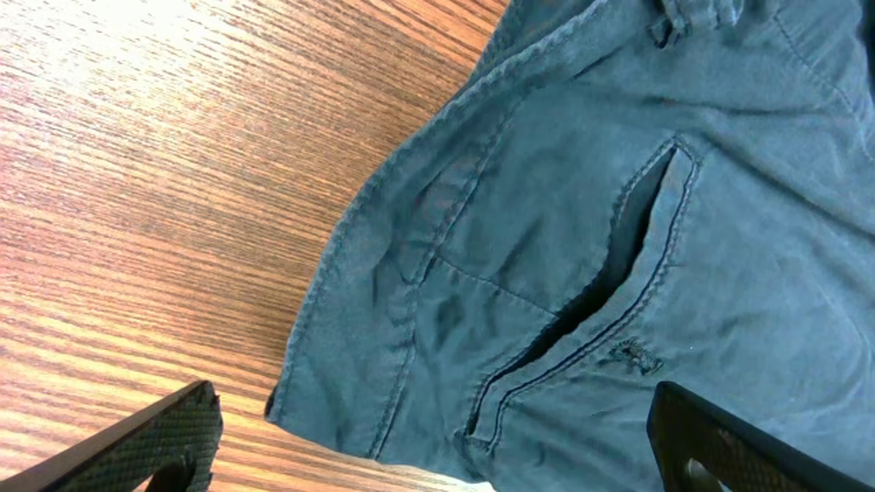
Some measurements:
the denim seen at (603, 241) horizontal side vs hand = Right
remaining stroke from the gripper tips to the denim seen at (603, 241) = 8.2 centimeters
